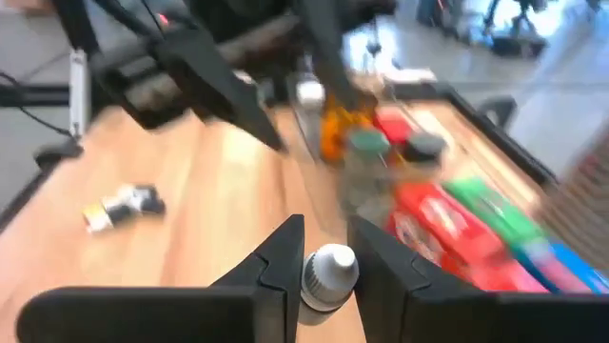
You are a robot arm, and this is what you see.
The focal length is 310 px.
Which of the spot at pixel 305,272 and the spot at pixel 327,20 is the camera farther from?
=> The spot at pixel 327,20 is further away.
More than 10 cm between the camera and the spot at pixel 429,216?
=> Yes.
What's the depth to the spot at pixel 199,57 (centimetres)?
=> Maybe 16.0 cm.
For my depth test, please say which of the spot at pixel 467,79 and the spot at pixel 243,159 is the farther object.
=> The spot at pixel 467,79 is farther.
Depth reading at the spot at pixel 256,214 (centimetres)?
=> 39.5 cm or so.
